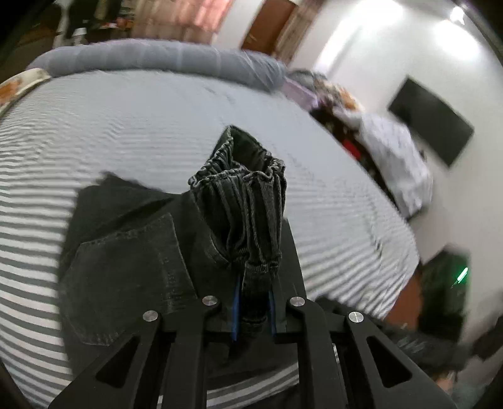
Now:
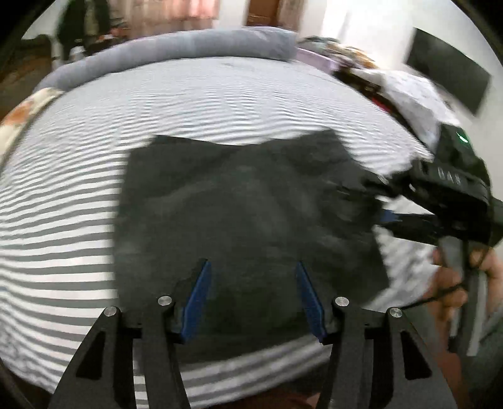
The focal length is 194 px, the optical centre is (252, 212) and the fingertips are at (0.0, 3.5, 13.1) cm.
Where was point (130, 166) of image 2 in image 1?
[78, 204]
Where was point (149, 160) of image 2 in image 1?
[93, 201]
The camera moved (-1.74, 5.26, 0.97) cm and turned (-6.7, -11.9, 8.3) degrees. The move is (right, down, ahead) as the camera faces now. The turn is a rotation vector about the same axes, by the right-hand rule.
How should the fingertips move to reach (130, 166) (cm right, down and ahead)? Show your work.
Same point in image 1: (78, 204)
Lens distortion: too large to triangulate
Depth by eye ≈ 20.4 cm
Right of the camera ≈ -15.4 cm
Down from the camera ≈ -5.7 cm
Offset = (right, down, depth) − fingertips = (-15.4, -5.7, 20.4) − (0.0, 3.5, 13.1) = (-15.4, -9.2, 7.3) cm
Between the fingers? no
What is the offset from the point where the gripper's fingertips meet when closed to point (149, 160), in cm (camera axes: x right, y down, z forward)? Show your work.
Same point in image 1: (93, 201)
Lens distortion: too large to triangulate
Depth by eye ≈ 21.0 cm
Right of the camera ≈ -12.9 cm
Down from the camera ≈ -6.4 cm
Offset = (right, down, depth) − fingertips = (-12.9, -6.4, 21.0) − (0.0, 3.5, 13.1) = (-12.9, -9.9, 7.9) cm
Between the fingers? no
